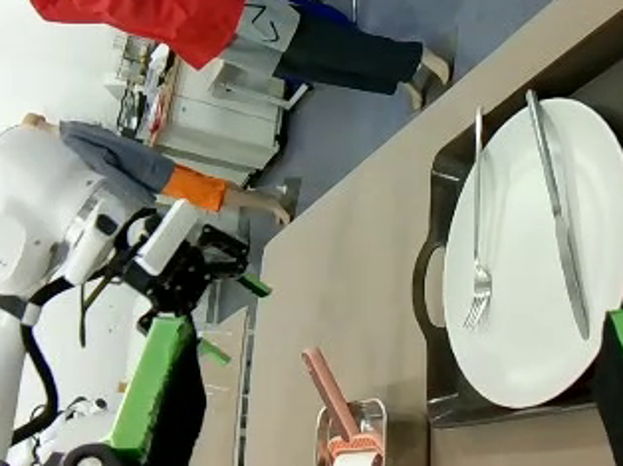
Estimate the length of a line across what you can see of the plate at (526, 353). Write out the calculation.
Physical size: about 25.5 cm
Edges: (511, 407), (567, 99)
Size in pixels = sqrt((567 - 511)^2 + (407 - 99)^2) = 313 px
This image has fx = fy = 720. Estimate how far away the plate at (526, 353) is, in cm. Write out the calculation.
Distance = focal length * physical size / size in pixels = 720 * 25.5 / 313 = 58.7 cm
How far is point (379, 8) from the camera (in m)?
3.54
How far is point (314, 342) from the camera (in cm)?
103.1
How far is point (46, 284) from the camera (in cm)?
69.8
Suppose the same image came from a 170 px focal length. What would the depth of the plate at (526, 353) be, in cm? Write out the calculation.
Distance = focal length * physical size / size in pixels = 170 * 25.5 / 313 = 13.8 cm
